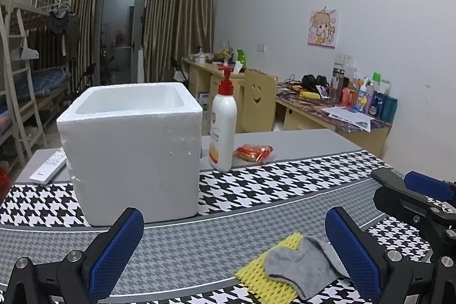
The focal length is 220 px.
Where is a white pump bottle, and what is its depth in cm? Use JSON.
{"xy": [223, 128], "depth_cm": 39.3}
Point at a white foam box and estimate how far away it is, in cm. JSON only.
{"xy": [132, 153], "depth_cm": 23.0}
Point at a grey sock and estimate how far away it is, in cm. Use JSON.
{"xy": [307, 268], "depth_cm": 22.0}
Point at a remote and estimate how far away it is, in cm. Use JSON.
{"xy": [50, 166], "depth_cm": 32.5}
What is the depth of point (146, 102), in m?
0.36
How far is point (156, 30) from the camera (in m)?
3.12
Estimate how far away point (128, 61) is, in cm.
332.1
